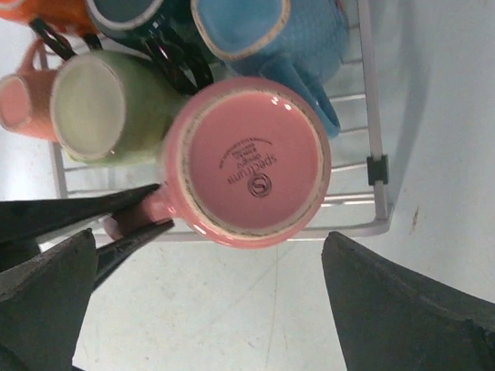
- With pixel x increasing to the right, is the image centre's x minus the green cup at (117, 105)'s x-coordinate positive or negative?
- positive
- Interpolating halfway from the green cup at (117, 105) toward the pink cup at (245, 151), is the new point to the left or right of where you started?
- right
